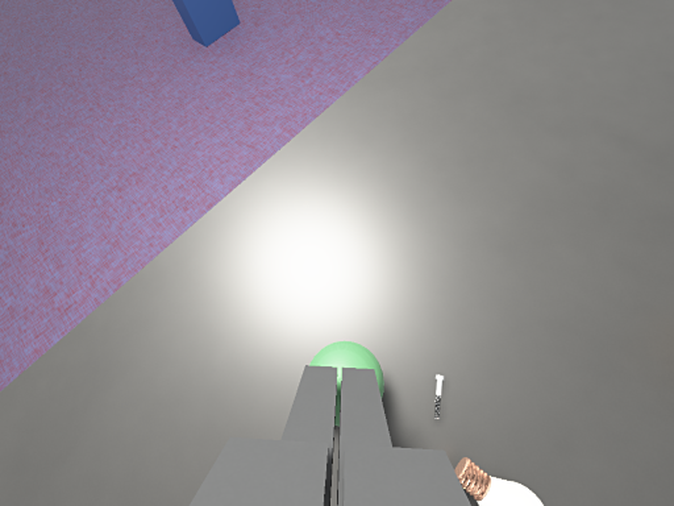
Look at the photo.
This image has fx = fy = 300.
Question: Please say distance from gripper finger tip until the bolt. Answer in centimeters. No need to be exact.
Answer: Close to 6 centimetres.

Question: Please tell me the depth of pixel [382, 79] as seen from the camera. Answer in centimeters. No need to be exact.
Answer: Estimated at 27 centimetres.

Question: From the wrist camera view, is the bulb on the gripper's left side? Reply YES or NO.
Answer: NO

